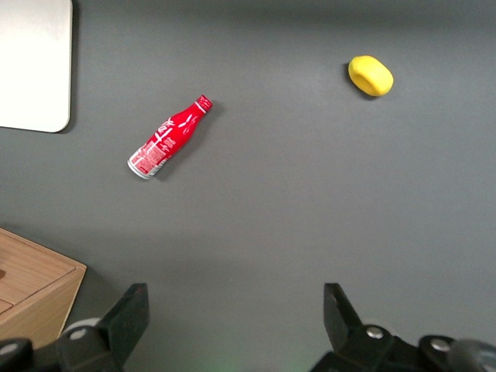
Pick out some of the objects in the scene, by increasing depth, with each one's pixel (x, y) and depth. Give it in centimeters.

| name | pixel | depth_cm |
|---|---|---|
| wooden box | [39, 285] | 49.7 |
| yellow lemon | [367, 73] | 52.1 |
| red bottle | [174, 132] | 52.2 |

